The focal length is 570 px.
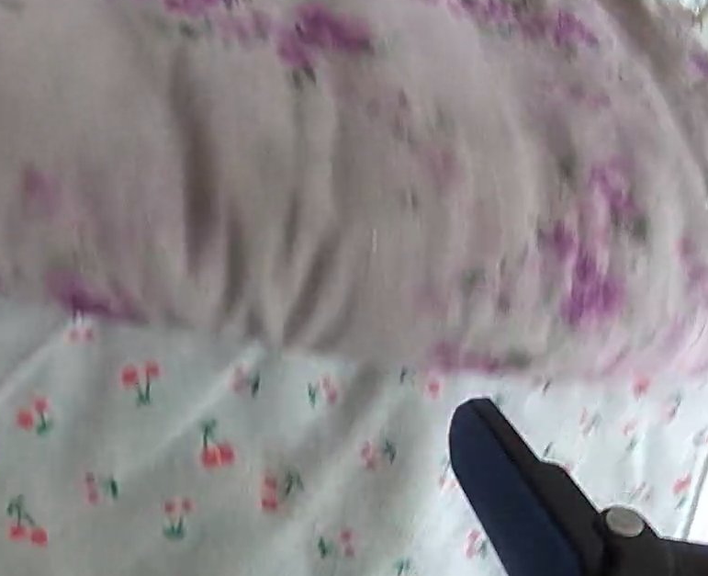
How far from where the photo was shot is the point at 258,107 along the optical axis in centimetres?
17.9

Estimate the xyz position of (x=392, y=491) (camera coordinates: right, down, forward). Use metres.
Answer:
(0.019, 0.084, 0.225)

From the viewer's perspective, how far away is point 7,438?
18.2 centimetres

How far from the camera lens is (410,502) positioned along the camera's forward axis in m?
0.225

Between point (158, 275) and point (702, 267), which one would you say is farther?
point (702, 267)

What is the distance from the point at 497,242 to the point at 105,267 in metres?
0.133

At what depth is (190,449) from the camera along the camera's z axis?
0.206 metres

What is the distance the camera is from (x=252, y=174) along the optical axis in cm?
17.1

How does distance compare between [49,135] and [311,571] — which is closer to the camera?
[49,135]

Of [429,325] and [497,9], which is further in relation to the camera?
[497,9]

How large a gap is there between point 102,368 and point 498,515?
0.168 m

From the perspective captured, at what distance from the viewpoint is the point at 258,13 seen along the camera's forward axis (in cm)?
20.2

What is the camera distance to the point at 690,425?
0.298 metres

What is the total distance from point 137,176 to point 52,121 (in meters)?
0.034

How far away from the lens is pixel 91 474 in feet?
0.620

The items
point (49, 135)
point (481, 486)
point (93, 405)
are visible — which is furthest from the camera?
point (93, 405)

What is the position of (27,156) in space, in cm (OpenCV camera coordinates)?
(-10.0, -4.1, 15.0)

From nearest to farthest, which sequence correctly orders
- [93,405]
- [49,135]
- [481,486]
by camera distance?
[481,486] → [49,135] → [93,405]

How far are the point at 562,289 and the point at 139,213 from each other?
152 millimetres

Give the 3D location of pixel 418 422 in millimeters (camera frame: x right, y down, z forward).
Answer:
(29, 58, 240)

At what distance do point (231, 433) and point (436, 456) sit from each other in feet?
0.290

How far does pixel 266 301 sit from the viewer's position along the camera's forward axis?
18.0 cm

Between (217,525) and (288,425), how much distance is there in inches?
1.95
